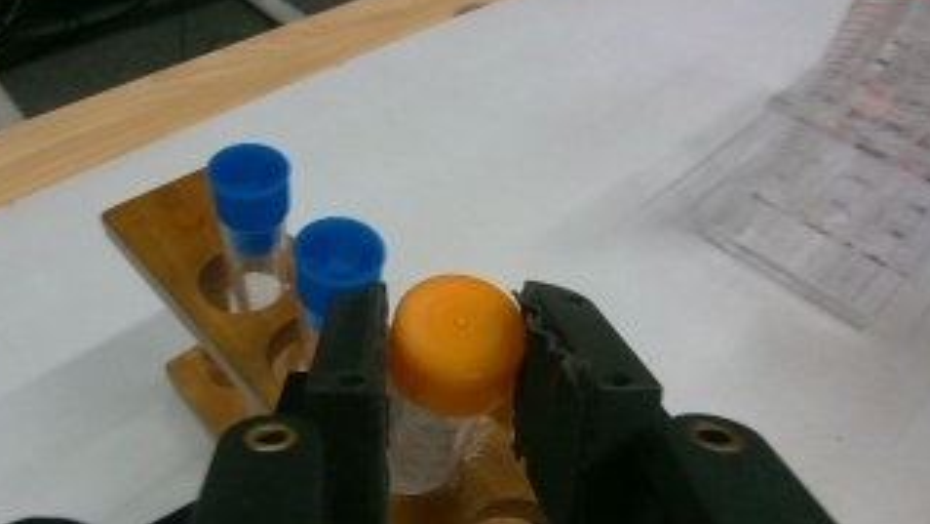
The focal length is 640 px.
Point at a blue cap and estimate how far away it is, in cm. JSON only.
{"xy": [340, 250], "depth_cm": 10.1}
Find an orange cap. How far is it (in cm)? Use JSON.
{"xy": [457, 329], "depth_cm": 9.0}
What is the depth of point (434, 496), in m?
0.122
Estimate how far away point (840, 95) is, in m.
0.237
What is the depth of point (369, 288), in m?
0.099
